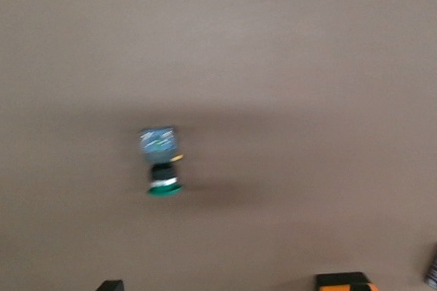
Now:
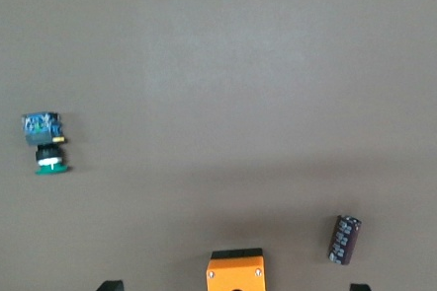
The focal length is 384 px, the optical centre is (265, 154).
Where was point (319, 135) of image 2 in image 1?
[434, 166]
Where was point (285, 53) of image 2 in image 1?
[416, 84]
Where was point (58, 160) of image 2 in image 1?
[173, 181]
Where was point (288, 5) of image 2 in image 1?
[427, 35]
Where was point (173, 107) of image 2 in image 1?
[298, 129]
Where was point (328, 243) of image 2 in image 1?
[424, 269]
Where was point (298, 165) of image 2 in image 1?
[409, 194]
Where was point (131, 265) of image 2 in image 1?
[232, 288]
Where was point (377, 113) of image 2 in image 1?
out of view
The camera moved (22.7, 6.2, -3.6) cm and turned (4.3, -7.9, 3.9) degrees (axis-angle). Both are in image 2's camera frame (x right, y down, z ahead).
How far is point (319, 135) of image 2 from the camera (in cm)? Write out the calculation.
Same point in image 1: (434, 166)
Lens distortion: small
Corrected for the turn = (434, 166) rotated by (-4.3, 7.9, -3.9) degrees = (504, 183)
Parallax in x = 504 - 319 = 185 px
Pixels from centre = 504 - 265 = 239 px
Depth = (focal length × move right - pixels from centre × move ahead) / parallax = (384 × 22.7 - 239 × (-3.6)) / 185 = (8716.8 - (-860.4)) / 185 = 9577.2 / 185 = 51.8 cm
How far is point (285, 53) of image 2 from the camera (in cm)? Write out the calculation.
Same point in image 1: (416, 84)
Lens distortion: small
Corrected for the turn = (416, 84) rotated by (-4.3, 7.9, -3.9) degrees = (474, 97)
Parallax in x = 474 - 285 = 189 px
Pixels from centre = 474 - 265 = 209 px
Depth = (focal length × move right - pixels from centre × move ahead) / parallax = (384 × 22.7 - 209 × (-3.6)) / 189 = (8716.8 - (-752.4)) / 189 = 9469.2 / 189 = 50.1 cm
